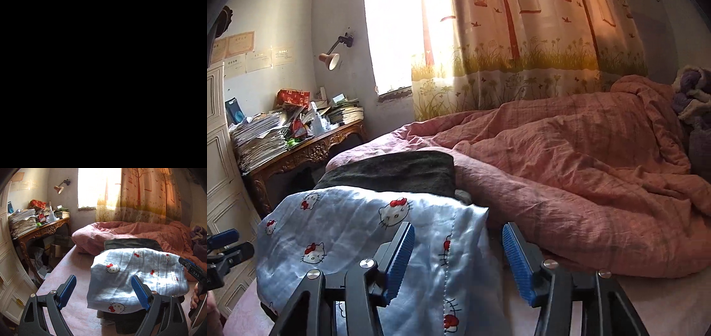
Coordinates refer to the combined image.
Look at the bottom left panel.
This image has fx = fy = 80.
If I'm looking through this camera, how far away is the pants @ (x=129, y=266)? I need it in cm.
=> 17.0 cm.
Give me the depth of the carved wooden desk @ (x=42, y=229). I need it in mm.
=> 619 mm.
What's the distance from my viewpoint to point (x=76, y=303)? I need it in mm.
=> 245 mm.
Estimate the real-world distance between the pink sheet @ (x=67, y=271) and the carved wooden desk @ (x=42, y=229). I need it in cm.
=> 59.7 cm.
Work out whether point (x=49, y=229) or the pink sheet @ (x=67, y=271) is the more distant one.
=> Point (x=49, y=229).
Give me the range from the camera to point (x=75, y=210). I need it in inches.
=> 41.4 in.
